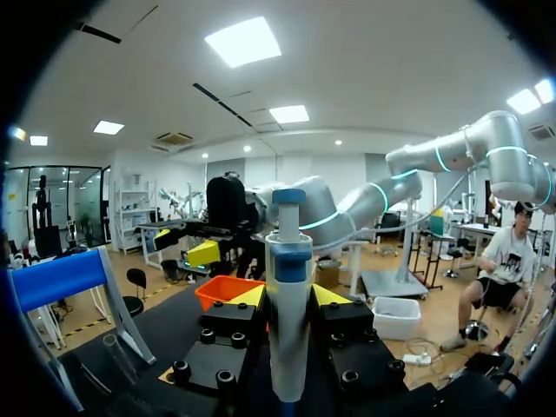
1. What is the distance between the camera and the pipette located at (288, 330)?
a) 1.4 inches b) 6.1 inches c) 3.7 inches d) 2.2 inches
c) 3.7 inches
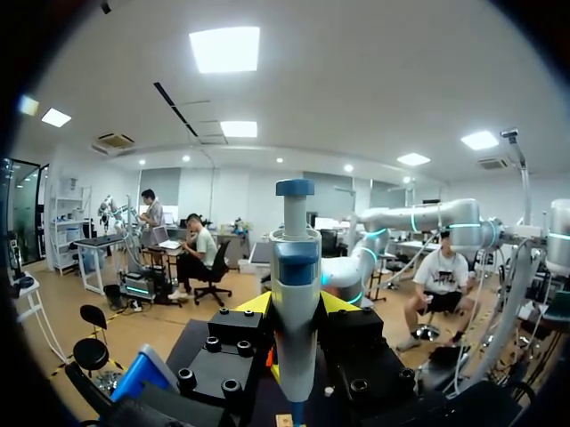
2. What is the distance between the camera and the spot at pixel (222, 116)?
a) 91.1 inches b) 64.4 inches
a) 91.1 inches
